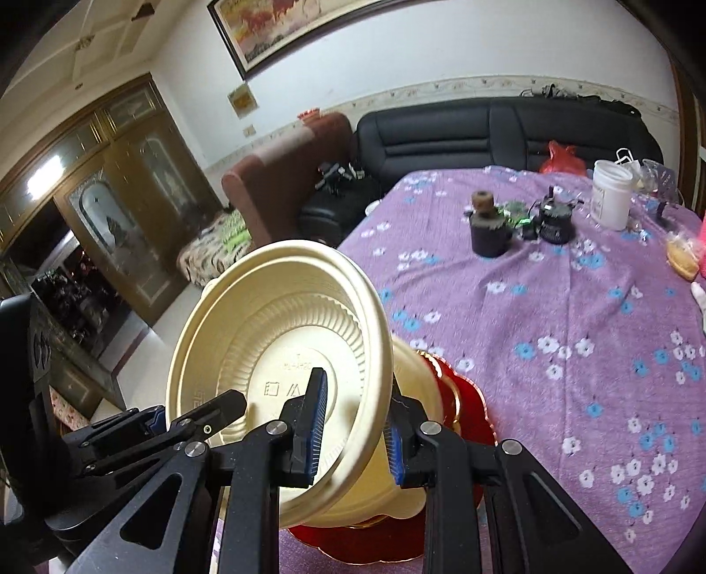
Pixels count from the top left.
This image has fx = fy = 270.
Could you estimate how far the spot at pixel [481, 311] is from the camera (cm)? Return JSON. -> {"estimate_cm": 30.6}
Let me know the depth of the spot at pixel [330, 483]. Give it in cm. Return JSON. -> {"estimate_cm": 7.6}
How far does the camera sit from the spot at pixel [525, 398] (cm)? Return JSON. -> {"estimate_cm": 21.6}
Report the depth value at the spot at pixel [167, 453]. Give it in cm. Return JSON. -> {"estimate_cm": 8.5}
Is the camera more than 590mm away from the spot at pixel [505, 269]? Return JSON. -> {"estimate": false}
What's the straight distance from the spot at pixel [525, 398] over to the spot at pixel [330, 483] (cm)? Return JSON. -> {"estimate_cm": 23.2}
